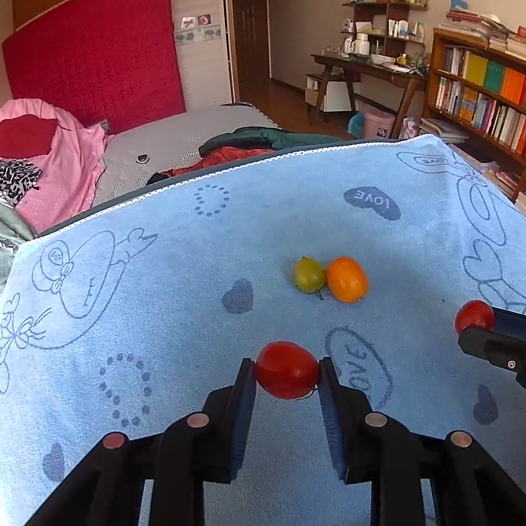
**If you crop this photo from the bottom edge upward, is the red tomato located at (284, 369) the last of the two to be cut away, compared with the orange fruit located at (347, 279)?
[1] no
[2] yes**
1

**When painting this scene from back to front, would the orange fruit located at (347, 279) be painted before the red tomato located at (284, 369)?
[1] no
[2] yes**
2

**If someone blew on the orange fruit located at (347, 279) from the side facing the middle of the photo, which way would it drift in the image, right or left?
[1] left
[2] right**
2

